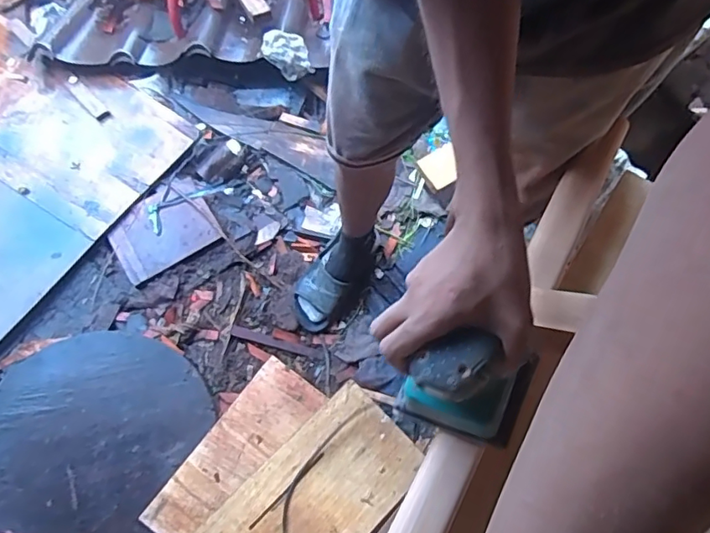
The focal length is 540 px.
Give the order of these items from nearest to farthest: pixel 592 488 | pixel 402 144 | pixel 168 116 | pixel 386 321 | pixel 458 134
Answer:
1. pixel 592 488
2. pixel 458 134
3. pixel 386 321
4. pixel 402 144
5. pixel 168 116

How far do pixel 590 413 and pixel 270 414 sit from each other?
41.22 inches

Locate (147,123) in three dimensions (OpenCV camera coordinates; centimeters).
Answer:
(-50.4, -34.6, 136.5)

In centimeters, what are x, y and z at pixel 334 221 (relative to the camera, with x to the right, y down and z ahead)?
(-4.5, -10.6, 129.9)

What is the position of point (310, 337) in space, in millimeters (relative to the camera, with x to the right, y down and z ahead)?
(-98, 164, 1225)

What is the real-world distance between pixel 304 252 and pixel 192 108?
0.496 m

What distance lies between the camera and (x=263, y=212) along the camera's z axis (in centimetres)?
130.6

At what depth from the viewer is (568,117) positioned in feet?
1.826

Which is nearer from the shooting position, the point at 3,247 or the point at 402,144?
the point at 402,144

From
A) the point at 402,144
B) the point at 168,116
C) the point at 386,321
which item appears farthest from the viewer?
the point at 168,116

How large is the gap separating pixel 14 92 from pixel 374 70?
1189 millimetres

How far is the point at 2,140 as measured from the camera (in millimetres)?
1344

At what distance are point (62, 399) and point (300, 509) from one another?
540 millimetres

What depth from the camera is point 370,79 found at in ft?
2.077

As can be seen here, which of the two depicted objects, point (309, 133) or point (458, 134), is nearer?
point (458, 134)

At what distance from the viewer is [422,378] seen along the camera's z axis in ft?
1.297

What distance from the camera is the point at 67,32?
1.473 metres

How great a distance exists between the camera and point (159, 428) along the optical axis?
112.8 cm

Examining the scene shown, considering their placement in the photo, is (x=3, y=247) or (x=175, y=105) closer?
(x=3, y=247)

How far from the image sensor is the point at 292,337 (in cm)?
122.5

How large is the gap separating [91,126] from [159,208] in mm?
292

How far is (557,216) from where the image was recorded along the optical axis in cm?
59.4

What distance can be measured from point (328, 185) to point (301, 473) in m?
0.657
